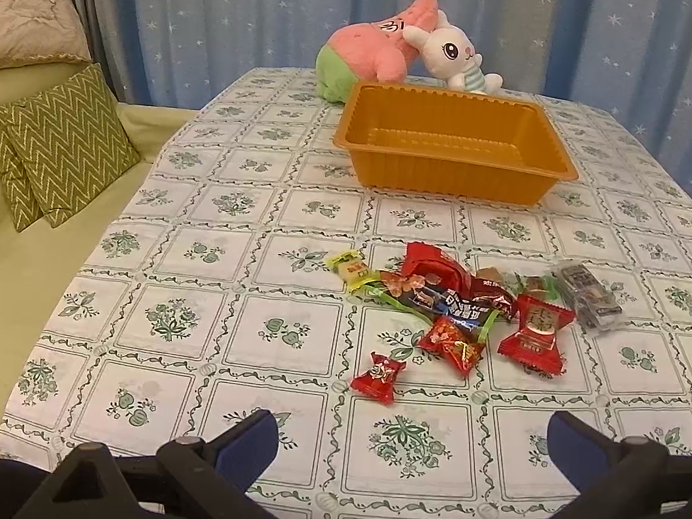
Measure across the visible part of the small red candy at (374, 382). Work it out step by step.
True size ≈ 3.4 cm
Edge pixels: (369, 399), (384, 355)
Apparent size = √((384 - 369)² + (399 - 355)²) = 46 px
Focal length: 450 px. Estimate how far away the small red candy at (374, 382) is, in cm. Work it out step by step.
Depth = focal length · true size / apparent size = 450 · 3.4 / 46 = 33.3 cm
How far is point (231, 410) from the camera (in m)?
0.29
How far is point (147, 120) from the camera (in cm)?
106.9
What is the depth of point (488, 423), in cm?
30.8
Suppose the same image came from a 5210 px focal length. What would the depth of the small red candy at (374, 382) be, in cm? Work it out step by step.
Depth = focal length · true size / apparent size = 5210 · 3.4 / 46 = 385.1 cm
